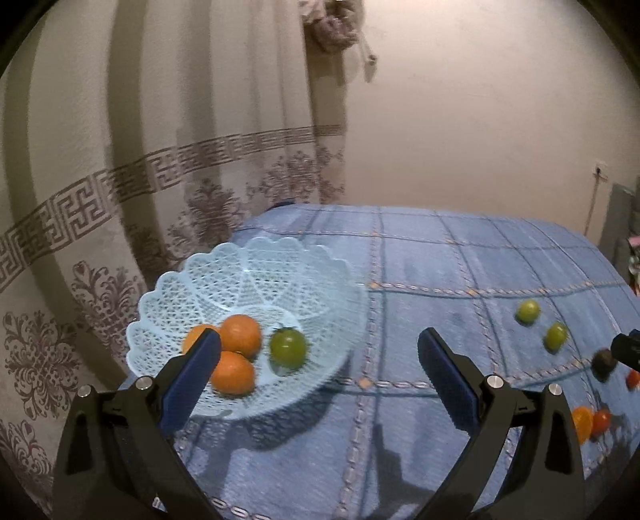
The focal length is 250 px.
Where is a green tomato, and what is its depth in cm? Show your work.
Location: (287, 343)
Edges: (270, 348), (307, 348)
Size in the image = 307 - 270 = 37 px
True size ≈ 3.0 cm
Depth = focal length · true size / size in the image = 250 · 3.0 / 37 = 20.3 cm
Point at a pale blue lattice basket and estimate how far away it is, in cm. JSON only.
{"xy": [281, 282], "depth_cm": 27.8}
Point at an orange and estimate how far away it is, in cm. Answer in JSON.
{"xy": [234, 374], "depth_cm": 16.0}
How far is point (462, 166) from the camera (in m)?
0.925
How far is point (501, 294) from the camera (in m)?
0.249
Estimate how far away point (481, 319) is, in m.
0.224
